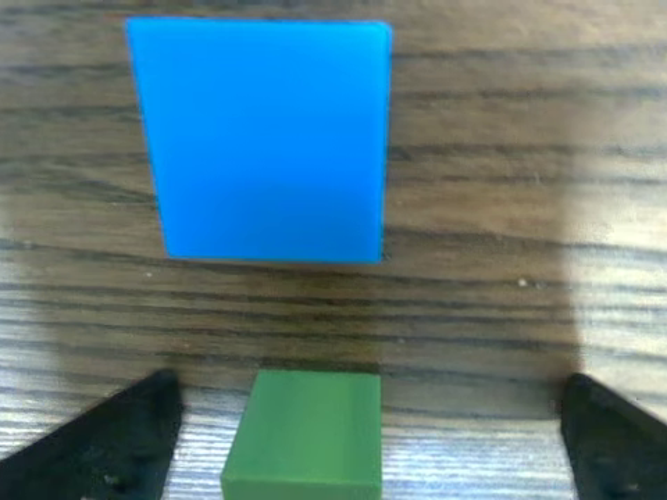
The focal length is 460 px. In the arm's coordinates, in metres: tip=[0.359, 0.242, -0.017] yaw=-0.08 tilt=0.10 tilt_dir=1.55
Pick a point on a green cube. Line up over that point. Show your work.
Green cube: at (300, 431)
Spot straight below the gripper: (369, 394)
Gap right in the image ≈ -0.013 m
Gap up in the image ≈ 0.006 m, ignoring height (the point only appears below the landing spot because of the viewpoint)
Image right, in the arm's axes = (cos(yaw), sin(yaw)) = (cos(-0.08), sin(-0.08)) = (0.997, -0.080)
Image up, in the arm's axes = (-sin(yaw), cos(yaw)) = (0.080, 0.997)
Move = gap right × image right + gap up × image up = -0.013 × (0.997, -0.080) + 0.006 × (0.080, 0.997) = (-0.012, 0.007) m
Goal = tip + move = (0.359, 0.242) + (-0.012, 0.007) = (0.347, 0.249) m
Distance to move = √((-0.012)² + 0.007²) = 0.014 m
Lined up already (within 0.02 m)? 0.014 < 0.02, so yes
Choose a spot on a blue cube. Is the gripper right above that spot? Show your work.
Blue cube: at (259, 139)
Spot straight below the gripper: (369, 394)
Gap right in the image ≈ -0.013 m
Gap up in the image ≈ 0.058 m
Image right, in the arm's axes = (cos(yaw), sin(yaw)) = (cos(-0.08), sin(-0.08)) = (0.997, -0.080)
Image up, in the arm's axes = (-sin(yaw), cos(yaw)) = (0.080, 0.997)
Move = gap right × image right + gap up × image up = -0.013 × (0.997, -0.080) + 0.058 × (0.080, 0.997) = (-0.008, 0.059) m
Goal = tip + move = (0.359, 0.242) + (-0.008, 0.059) = (0.351, 0.301) m
Distance to move = √((-0.008)² + 0.059²) = 0.060 m
Lined up (within 0.02 m)? 0.060 ≥ 0.02, so no
